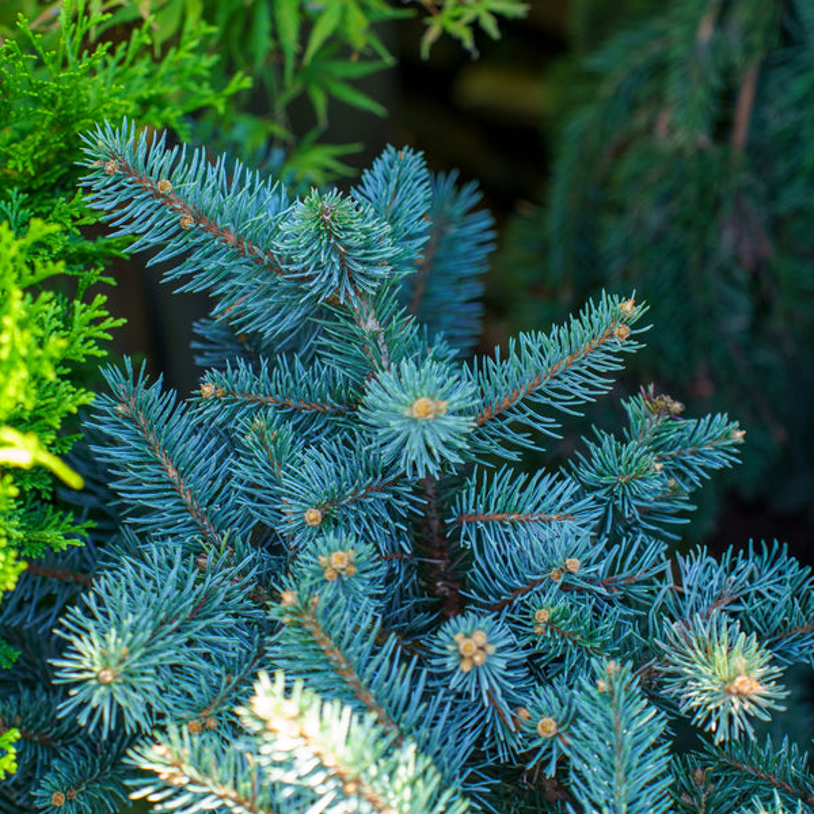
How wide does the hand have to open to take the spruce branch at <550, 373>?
4.7 cm
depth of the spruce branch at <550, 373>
58.3 cm
